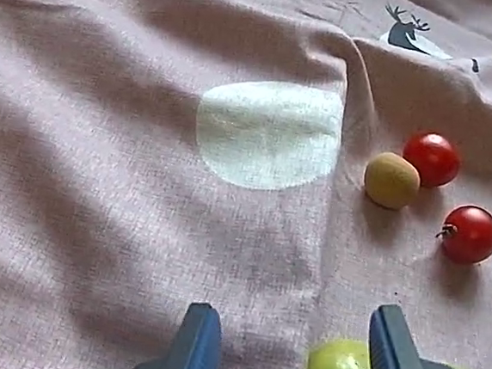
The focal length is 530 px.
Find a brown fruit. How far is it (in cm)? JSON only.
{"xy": [390, 182], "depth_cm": 24.3}
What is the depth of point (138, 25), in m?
0.255
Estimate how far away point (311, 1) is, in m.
0.339
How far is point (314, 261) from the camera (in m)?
0.180
